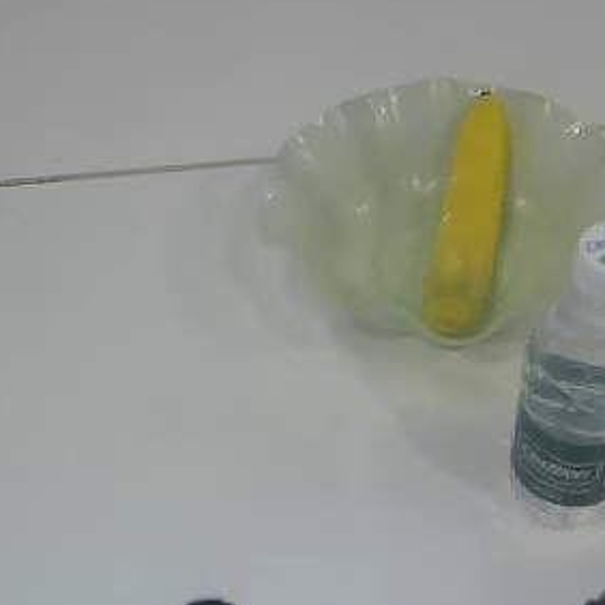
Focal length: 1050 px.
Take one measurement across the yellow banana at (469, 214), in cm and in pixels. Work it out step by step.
Real size ≈ 3.5 cm
Endpoints: (442, 209), (500, 221)
Apparent size = √((500 − 442)² + (221 − 209)²) = 59 px
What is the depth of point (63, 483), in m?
0.560
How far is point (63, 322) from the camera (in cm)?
62.9
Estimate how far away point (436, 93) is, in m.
0.668
